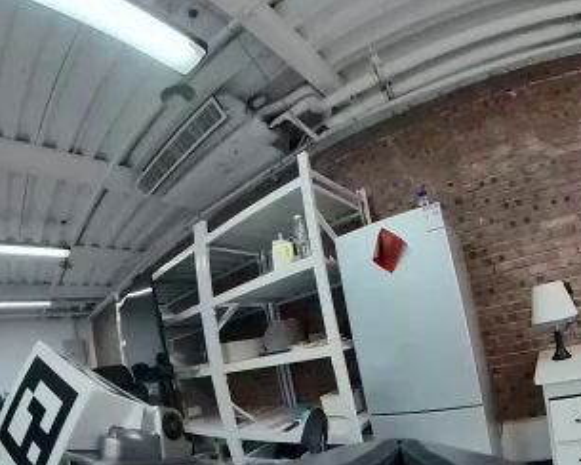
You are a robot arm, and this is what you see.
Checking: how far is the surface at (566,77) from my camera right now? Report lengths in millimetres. 1266 mm or so.
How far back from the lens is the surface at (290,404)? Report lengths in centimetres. Roughly 209.4 cm from the viewpoint.
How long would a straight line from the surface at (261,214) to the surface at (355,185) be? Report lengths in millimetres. ~770 mm
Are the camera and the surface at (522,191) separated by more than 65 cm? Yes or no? yes
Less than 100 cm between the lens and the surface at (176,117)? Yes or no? no
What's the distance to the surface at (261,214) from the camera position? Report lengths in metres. 1.833 m.
